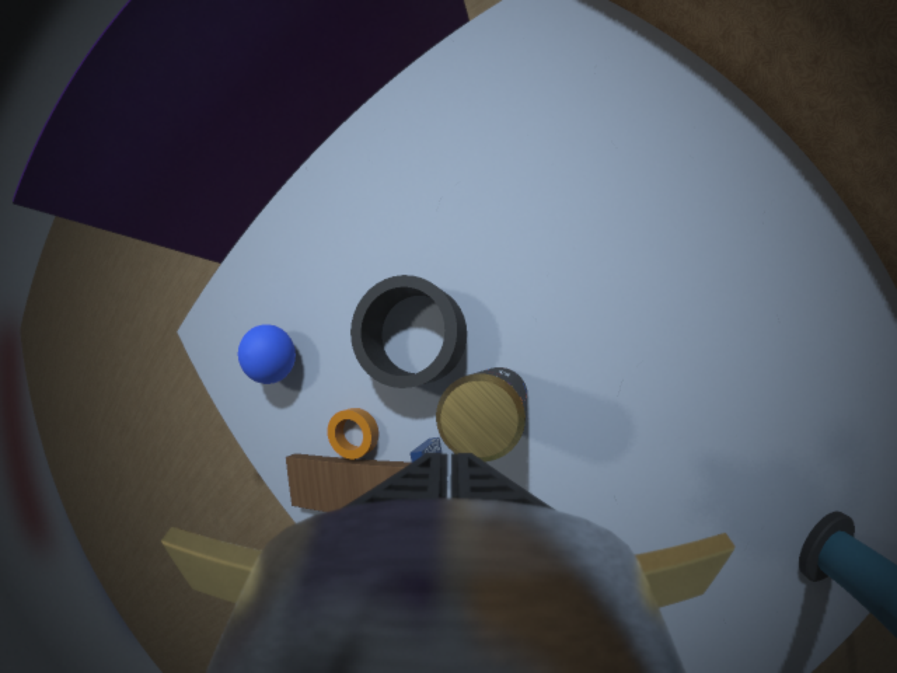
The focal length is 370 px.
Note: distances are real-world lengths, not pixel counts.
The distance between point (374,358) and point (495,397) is 15.6 centimeters.
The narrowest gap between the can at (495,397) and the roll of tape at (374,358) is 2.3 centimeters.
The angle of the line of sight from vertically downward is 13 degrees.
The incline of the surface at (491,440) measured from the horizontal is 0 degrees.
